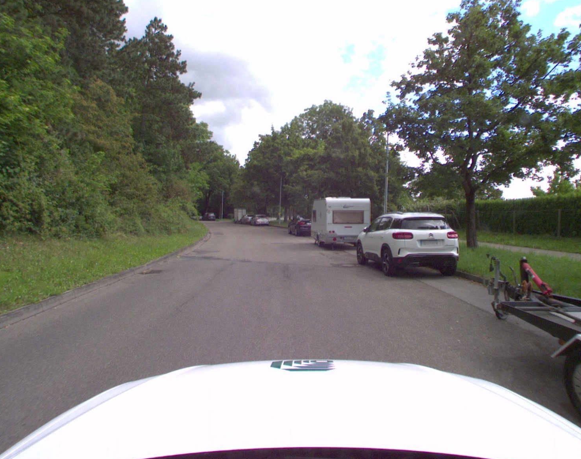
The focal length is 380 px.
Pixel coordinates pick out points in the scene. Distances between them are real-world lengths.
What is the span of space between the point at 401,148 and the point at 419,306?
36.1 ft

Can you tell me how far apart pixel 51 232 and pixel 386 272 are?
9.08m

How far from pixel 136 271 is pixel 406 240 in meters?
7.28

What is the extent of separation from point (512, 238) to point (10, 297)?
23.2m

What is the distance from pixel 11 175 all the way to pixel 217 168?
69.6 metres

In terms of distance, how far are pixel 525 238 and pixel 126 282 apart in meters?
20.7

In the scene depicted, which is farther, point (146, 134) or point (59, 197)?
point (146, 134)

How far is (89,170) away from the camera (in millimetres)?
12141

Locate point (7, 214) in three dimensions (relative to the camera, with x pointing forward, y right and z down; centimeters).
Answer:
(900, -656, -35)

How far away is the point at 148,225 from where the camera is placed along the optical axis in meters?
18.3

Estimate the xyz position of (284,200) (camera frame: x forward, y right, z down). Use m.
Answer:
(51.83, -0.70, -3.89)

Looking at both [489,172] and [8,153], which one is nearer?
[8,153]

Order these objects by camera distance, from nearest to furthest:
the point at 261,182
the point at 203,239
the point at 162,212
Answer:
the point at 162,212 → the point at 203,239 → the point at 261,182

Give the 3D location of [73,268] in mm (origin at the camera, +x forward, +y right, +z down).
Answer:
(8792, -4894, 853)

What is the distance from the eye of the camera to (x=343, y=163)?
2834 cm

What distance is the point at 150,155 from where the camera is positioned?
26.5 meters

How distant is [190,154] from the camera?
25.8 meters

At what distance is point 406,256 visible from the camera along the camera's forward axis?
9517 millimetres

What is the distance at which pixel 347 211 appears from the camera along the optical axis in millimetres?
17943

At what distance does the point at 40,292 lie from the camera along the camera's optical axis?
6.90 meters

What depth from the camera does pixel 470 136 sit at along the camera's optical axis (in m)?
14.3

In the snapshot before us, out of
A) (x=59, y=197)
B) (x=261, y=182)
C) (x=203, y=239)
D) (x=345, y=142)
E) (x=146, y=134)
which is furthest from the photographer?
(x=261, y=182)

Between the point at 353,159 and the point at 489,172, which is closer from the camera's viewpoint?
the point at 489,172
